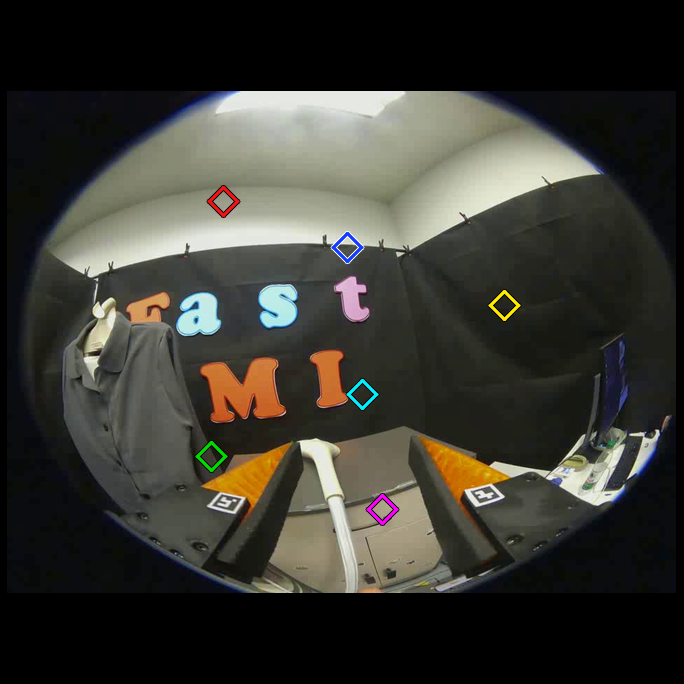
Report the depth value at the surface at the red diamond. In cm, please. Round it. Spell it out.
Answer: One hundred twenty-three centimetres
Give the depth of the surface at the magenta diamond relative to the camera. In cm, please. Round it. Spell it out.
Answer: Twenty-nine centimetres
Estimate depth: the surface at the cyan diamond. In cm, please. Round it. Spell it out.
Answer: One hundred eighteen centimetres
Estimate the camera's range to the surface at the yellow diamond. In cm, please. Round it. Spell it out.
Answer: Eighty-three centimetres
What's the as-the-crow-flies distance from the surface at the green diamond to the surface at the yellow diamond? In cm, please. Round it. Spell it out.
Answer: One hundred twenty-one centimetres
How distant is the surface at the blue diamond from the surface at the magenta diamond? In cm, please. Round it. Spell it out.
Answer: One hundred forty-one centimetres
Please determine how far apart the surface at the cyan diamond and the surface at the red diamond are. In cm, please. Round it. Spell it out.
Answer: One hundred eighty-five centimetres
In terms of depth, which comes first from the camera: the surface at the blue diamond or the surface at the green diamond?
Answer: The surface at the green diamond
